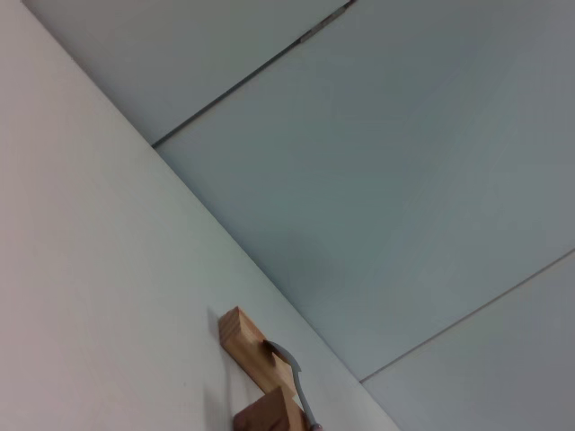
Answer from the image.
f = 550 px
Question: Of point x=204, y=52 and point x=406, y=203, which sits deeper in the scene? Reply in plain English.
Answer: Between point x=204, y=52 and point x=406, y=203, the more distant from the lens is point x=406, y=203.

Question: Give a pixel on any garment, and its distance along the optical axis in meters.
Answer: I don't see the garment anywhere in the frame.

